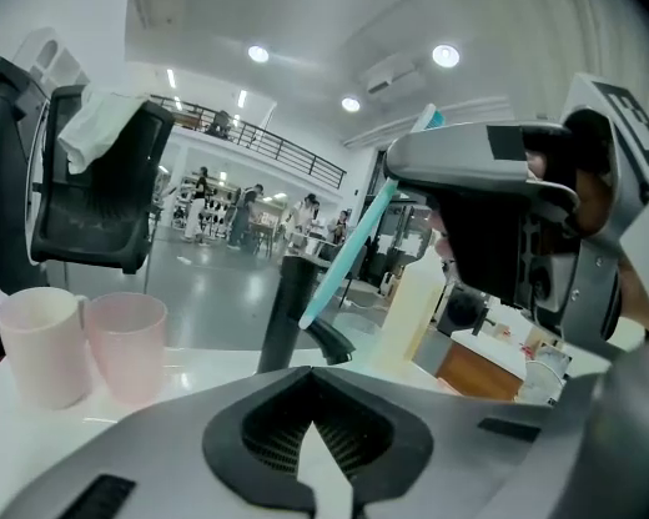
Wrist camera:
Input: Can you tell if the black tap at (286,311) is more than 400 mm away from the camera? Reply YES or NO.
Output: NO
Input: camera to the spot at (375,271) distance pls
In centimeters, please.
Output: about 533.3 cm
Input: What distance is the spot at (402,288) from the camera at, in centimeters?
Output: about 36.1 cm
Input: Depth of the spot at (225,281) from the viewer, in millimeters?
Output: about 1964 mm
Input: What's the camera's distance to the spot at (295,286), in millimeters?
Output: about 199 mm
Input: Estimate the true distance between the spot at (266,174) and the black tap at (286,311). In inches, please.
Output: about 240.3 in
